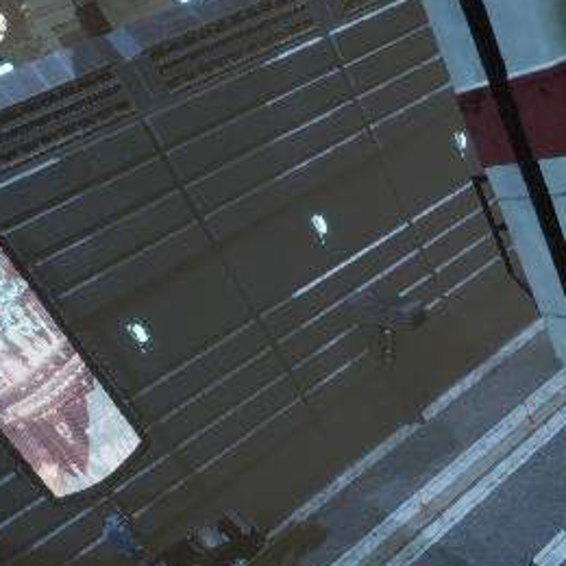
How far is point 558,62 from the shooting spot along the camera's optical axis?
318 inches

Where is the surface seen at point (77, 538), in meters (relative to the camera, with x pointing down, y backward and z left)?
(6.90, -19.36, 5.30)

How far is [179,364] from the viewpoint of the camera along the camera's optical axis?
20461mm

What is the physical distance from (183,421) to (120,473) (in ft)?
8.00

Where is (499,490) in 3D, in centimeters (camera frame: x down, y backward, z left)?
(557, -1738, -576)

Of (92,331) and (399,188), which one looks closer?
(92,331)

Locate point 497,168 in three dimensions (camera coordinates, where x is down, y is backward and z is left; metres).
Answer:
(-1.63, -9.90, -3.12)

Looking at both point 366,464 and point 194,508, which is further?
point 366,464

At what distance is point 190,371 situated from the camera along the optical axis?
20.3 meters

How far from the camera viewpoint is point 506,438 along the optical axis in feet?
63.4

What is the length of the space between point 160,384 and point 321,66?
10221mm

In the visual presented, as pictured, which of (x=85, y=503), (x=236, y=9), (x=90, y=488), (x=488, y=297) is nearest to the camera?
(x=90, y=488)

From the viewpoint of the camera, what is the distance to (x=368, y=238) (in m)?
22.5

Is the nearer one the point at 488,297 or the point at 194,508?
the point at 194,508

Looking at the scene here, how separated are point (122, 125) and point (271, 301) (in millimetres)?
6068

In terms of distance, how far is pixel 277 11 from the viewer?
842 inches

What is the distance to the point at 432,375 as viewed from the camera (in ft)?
77.6

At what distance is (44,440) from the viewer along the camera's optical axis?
757 inches

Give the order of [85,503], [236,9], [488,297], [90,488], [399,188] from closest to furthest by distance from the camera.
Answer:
1. [90,488]
2. [85,503]
3. [236,9]
4. [399,188]
5. [488,297]

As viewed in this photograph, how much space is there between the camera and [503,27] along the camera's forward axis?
852 centimetres

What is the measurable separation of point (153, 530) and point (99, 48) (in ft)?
42.2

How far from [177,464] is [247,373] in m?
3.22

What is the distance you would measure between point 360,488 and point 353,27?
13895 mm
